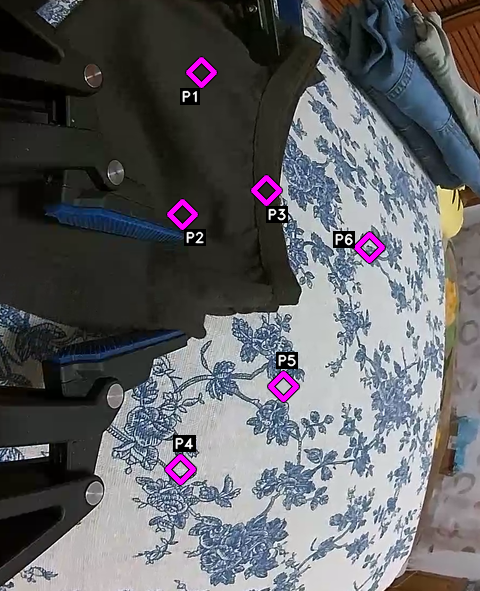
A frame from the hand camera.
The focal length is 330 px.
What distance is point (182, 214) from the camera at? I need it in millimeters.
153mm
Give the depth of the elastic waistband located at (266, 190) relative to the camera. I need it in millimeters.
182mm
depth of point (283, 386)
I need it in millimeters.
191mm
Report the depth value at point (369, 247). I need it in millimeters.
271mm
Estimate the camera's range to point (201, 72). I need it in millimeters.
159mm
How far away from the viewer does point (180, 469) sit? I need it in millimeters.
143mm
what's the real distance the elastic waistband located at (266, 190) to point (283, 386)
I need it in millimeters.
113mm
